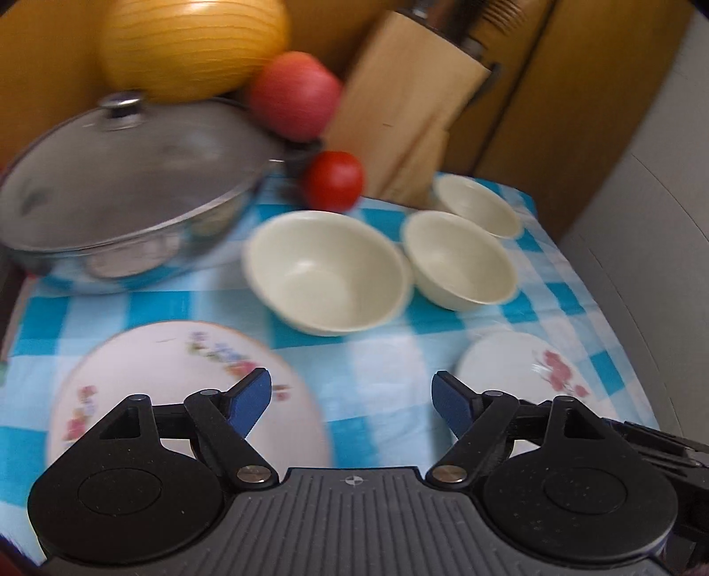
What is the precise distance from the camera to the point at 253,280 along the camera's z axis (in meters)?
0.20

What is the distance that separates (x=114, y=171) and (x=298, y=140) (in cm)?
15.3

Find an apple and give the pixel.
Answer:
[295,93]

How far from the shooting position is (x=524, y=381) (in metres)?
0.25

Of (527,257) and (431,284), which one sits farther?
(527,257)

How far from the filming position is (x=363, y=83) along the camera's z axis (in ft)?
0.87

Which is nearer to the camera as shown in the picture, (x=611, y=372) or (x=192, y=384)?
(x=192, y=384)

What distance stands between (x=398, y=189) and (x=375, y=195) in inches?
1.06

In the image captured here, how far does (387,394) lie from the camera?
0.22 metres

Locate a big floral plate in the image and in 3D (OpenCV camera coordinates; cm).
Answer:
[177,390], at (-10.7, 5.5, 17.7)

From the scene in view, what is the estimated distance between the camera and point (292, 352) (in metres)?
0.22

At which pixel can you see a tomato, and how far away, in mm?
(335, 180), 293 mm

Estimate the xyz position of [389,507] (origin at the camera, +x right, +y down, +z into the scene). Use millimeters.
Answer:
(6, 38, 52)

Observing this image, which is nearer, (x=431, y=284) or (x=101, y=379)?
(x=101, y=379)

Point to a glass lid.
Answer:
(129, 190)

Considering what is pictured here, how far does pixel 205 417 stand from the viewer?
3.22 inches

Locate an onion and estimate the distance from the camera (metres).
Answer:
(190, 44), 0.156 metres

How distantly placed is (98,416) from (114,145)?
18.0 centimetres

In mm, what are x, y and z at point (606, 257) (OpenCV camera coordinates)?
(562, -95, 574)

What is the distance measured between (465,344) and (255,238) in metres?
0.19

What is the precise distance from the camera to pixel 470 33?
0.736ft

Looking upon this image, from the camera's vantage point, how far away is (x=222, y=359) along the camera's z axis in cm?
19.3

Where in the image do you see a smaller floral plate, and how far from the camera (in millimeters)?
(518,367), 252 millimeters
